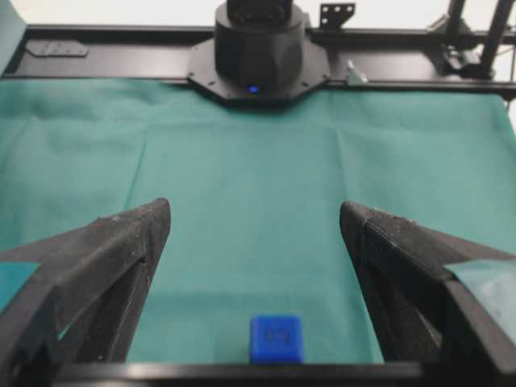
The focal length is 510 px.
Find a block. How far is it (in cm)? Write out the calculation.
Pixel: (276, 339)
Edge pixels: (250, 339), (302, 339)
Span in the image = 302 - 250 = 52 px
True span: about 4.0 cm
Depth = focal length * true span / span in the image = 510 * 4.0 / 52 = 39.2 cm
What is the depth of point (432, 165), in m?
0.61
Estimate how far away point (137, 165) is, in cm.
60.0
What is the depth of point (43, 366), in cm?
8.5
